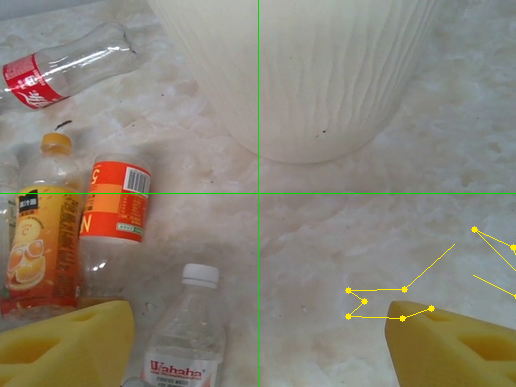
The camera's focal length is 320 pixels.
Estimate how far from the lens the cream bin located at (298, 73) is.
around 0.206 meters
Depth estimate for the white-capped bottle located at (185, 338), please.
around 0.280 meters
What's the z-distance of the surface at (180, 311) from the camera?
around 0.300 meters
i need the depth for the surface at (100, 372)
around 0.076 meters
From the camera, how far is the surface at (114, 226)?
around 0.297 meters
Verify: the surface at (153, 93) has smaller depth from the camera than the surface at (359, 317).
no
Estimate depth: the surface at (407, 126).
around 0.343 meters
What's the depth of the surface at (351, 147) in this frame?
around 0.324 meters
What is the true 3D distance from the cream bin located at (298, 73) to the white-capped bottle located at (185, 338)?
around 0.238 meters
